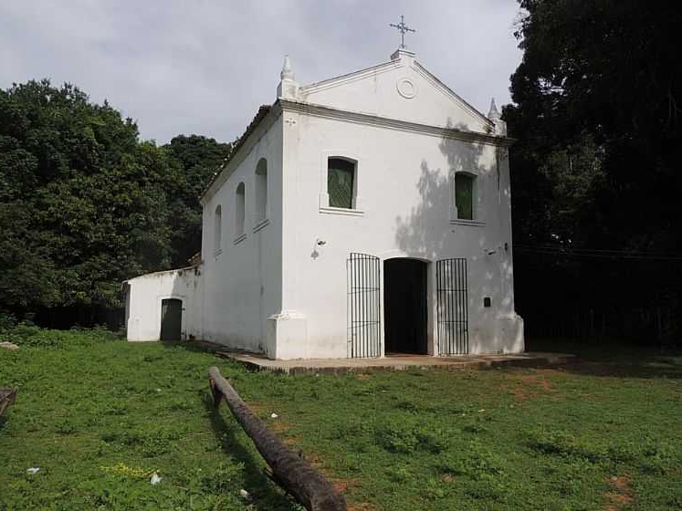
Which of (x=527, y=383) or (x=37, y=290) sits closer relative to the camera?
(x=527, y=383)

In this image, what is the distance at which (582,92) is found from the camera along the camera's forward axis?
1347 centimetres

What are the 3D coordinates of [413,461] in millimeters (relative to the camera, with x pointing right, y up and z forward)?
(617, -1762, 4714)

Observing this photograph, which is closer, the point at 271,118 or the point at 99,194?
the point at 271,118

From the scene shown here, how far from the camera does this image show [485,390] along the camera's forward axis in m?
8.25

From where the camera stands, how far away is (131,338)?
2066 cm

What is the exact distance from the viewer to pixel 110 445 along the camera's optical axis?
5332 mm

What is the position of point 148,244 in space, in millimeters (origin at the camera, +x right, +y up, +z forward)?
(-9026, 535, 25610)

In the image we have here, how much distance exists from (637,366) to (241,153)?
36.2 feet

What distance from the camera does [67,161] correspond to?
25332mm

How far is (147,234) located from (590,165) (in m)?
19.0

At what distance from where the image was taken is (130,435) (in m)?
5.52

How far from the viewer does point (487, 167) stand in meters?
14.0

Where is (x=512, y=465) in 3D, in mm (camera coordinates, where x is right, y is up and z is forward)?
(1422, -1744, 4578)

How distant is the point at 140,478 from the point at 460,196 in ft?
36.5

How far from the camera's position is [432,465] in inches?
181

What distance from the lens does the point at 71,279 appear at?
23.4 meters

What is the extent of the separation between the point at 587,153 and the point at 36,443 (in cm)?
2032

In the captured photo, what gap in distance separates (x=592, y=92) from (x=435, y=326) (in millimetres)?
6589

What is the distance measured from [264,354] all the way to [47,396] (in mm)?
5001

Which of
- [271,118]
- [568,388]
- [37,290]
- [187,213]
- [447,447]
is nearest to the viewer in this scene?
[447,447]

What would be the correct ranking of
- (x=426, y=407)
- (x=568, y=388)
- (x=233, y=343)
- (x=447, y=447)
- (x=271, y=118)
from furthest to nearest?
(x=233, y=343) > (x=271, y=118) > (x=568, y=388) > (x=426, y=407) > (x=447, y=447)
